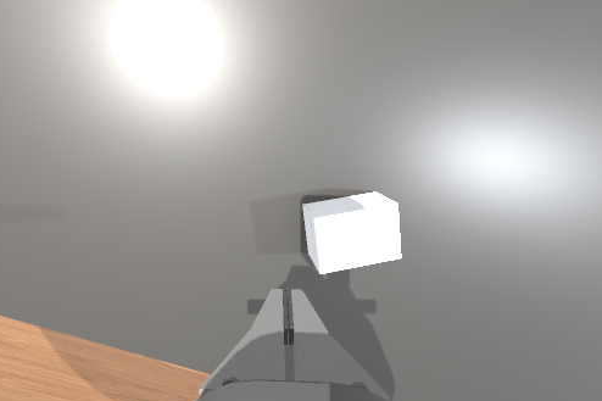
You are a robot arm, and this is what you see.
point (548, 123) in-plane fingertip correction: right 24.5cm, up 7.5cm
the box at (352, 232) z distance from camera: 21.9cm
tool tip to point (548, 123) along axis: 15.2cm
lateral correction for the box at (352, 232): right
